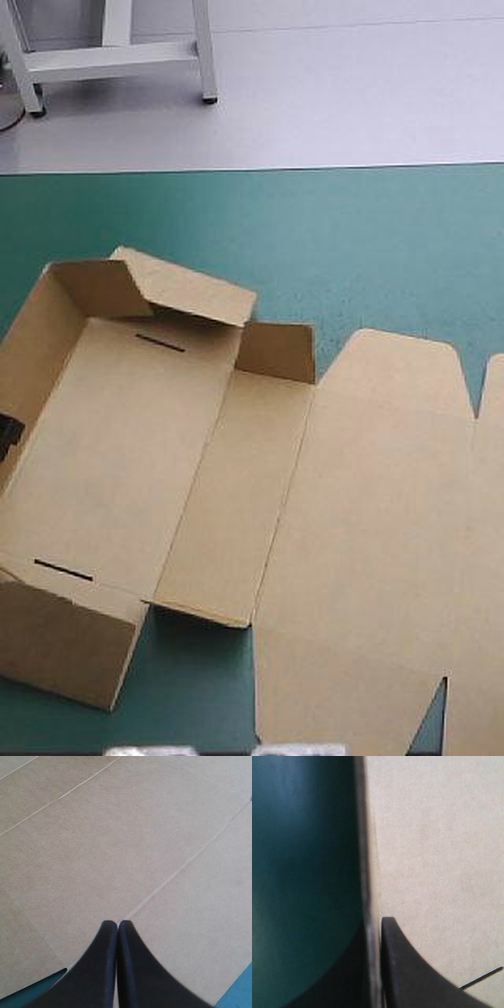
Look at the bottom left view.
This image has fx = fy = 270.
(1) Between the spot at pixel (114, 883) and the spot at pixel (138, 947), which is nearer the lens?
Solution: The spot at pixel (138, 947)
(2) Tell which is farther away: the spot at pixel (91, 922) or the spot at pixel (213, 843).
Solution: The spot at pixel (213, 843)
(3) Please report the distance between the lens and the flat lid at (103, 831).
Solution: ~31.7 cm
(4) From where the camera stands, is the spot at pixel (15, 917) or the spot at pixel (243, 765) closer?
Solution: The spot at pixel (15, 917)
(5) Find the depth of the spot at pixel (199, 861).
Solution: ~29.0 cm
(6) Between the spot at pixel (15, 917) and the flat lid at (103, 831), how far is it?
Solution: ~13.5 cm
